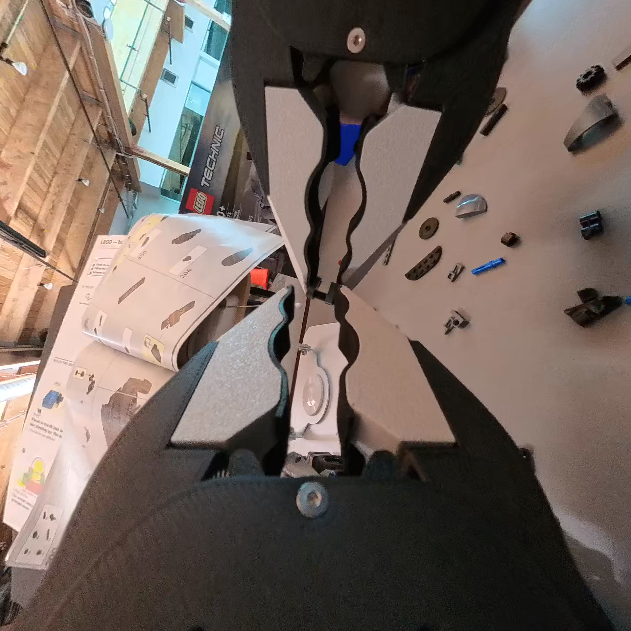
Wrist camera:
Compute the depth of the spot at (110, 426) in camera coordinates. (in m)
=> Around 0.289 meters.
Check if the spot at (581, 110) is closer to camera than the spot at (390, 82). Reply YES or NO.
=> NO.
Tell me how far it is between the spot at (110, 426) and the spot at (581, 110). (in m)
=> Around 0.499 meters.
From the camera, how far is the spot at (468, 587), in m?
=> Around 0.040 meters.
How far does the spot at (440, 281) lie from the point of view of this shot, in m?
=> Around 0.259 meters.
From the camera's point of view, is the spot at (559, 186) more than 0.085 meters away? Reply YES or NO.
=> YES.
